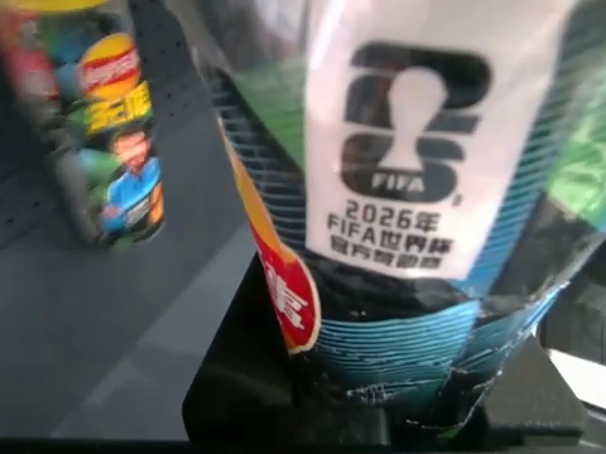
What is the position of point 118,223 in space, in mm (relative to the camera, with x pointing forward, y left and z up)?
(330, 143, 2)

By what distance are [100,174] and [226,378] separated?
26.7 centimetres

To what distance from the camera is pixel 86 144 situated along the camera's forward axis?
0.922 ft

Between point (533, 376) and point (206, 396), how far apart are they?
5.8 cm

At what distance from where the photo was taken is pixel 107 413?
0.875ft

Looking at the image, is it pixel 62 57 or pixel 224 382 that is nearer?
pixel 224 382

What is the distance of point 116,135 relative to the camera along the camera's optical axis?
291 mm

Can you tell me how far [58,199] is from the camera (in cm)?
36.7

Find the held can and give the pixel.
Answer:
[427, 215]

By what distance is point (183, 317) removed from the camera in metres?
0.322

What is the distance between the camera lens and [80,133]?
0.275 m

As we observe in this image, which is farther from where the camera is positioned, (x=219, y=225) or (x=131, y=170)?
(x=219, y=225)

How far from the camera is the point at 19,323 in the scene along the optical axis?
300 mm

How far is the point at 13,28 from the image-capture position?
9.00 inches

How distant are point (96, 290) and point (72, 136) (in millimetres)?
120

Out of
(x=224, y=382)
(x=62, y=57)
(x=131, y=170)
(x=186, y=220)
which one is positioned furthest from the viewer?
(x=186, y=220)

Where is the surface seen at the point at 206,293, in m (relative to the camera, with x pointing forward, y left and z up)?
(0.340, 0.078, -0.054)

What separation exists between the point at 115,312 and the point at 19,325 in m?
0.061
